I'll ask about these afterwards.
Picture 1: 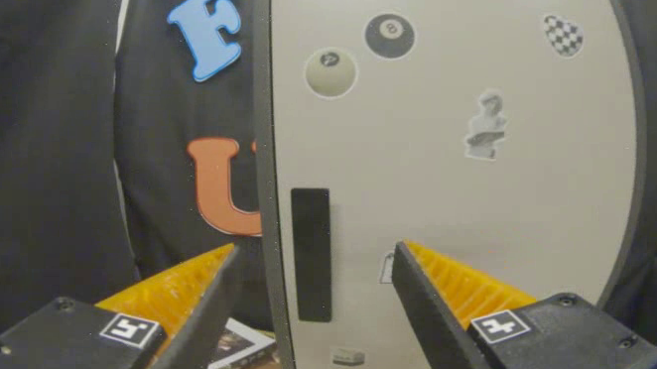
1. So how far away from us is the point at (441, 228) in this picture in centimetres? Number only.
22.4
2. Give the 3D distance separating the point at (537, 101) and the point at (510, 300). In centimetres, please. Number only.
18.0
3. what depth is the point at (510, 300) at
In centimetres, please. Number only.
8.8
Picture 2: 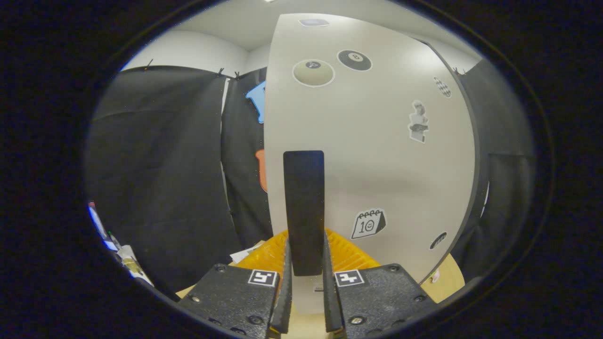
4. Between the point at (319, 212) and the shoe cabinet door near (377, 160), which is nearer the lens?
point at (319, 212)
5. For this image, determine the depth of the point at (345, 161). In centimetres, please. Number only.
14.1
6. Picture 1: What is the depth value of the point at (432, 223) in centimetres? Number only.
22.4
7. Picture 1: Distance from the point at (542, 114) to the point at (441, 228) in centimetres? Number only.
12.3
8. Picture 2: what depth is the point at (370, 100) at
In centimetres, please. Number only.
13.4
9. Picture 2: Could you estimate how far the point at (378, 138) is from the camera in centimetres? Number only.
13.8
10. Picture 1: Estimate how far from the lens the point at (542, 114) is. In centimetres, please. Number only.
19.4
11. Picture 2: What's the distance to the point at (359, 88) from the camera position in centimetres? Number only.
13.3
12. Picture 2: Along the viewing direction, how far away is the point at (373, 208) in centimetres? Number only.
14.5
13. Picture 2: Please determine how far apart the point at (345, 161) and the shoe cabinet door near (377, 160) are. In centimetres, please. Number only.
3.4
